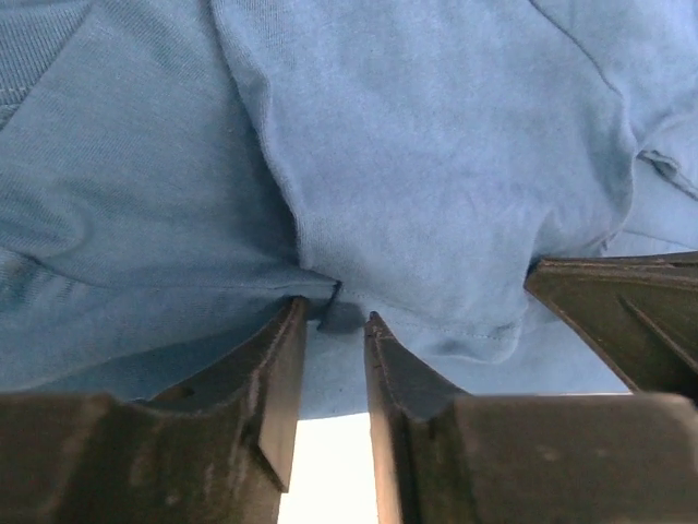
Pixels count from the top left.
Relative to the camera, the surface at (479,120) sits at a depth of 16.1 cm.
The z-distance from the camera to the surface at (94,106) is 10.2 cm.
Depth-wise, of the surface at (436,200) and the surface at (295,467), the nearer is the surface at (436,200).
